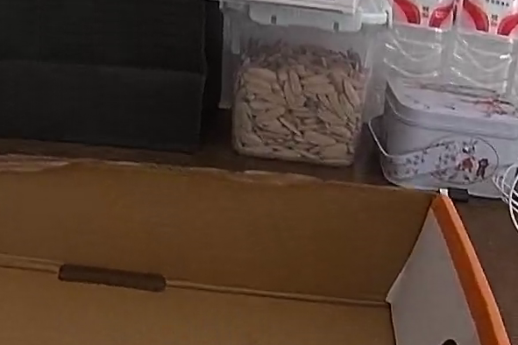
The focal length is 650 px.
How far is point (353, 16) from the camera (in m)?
0.41
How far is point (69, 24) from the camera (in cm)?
47.5
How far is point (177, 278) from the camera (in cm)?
34.6
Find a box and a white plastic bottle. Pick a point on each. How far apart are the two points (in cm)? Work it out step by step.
Box: at (301, 62), depth ~ 45.2 cm
White plastic bottle: at (491, 19), depth ~ 45.5 cm
Difference in the image plane ~ 17.1 cm
Depth difference = 45.5 - 45.2 = 0.3 cm
Distance = sqrt(difference in the image plane**2 + depth difference**2) = sqrt(17.1**2 + 0.3**2) = 17.1 cm
